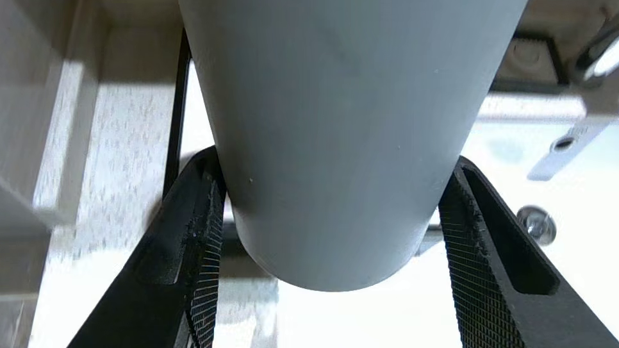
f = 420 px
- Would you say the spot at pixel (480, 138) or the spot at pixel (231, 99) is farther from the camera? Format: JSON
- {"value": "spot at pixel (480, 138)"}
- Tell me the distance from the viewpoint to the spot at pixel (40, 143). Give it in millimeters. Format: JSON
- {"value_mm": 320}
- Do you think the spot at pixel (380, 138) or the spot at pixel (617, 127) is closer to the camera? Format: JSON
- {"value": "spot at pixel (380, 138)"}
